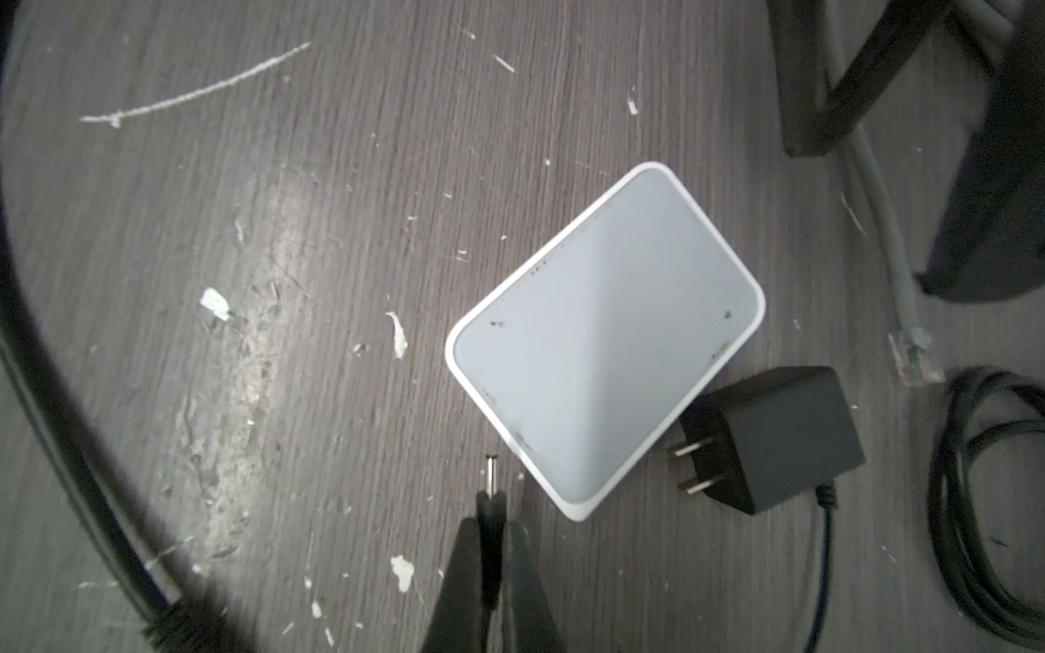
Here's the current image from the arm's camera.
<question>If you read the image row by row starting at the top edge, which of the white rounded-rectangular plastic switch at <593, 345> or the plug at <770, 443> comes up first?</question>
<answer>the white rounded-rectangular plastic switch</answer>
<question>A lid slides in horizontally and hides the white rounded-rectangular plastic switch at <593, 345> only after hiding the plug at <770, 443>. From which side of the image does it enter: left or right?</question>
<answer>right</answer>
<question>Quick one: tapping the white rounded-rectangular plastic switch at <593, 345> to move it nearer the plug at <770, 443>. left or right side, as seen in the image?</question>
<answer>left</answer>
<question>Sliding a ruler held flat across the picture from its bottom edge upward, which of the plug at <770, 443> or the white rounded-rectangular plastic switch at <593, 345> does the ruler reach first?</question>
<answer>the plug</answer>
